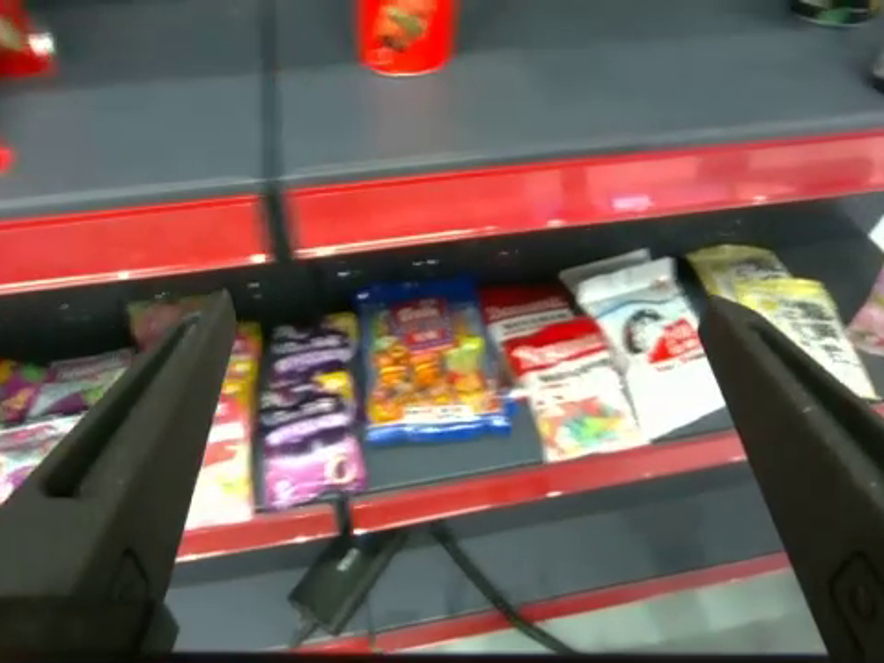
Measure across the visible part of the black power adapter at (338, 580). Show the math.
Real size ≈ 10.0 cm
Edge pixels: (313, 562), (364, 599)
Size in pixels = √((364 - 313)² + (599 - 562)²) = 63 px
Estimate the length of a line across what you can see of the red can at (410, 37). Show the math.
Real size ≈ 6.7 cm
Edge pixels: (360, 37), (453, 37)
Size in pixels = 453 - 360 = 93 px
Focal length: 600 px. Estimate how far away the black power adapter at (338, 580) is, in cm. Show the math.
Depth = focal length × real size / size in pixels = 600 × 10.0 / 63 = 95.2 cm
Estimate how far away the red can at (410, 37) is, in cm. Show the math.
Depth = focal length × real size / size in pixels = 600 × 6.7 / 93 = 43.2 cm
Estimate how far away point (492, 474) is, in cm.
68.9
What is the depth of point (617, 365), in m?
0.75
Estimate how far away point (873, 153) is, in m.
0.39
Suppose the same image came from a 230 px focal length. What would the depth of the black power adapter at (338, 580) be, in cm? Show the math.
Depth = focal length × real size / size in pixels = 230 × 10.0 / 63 = 36.5 cm
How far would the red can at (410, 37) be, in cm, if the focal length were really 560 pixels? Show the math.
Depth = focal length × real size / size in pixels = 560 × 6.7 / 93 = 40.3 cm
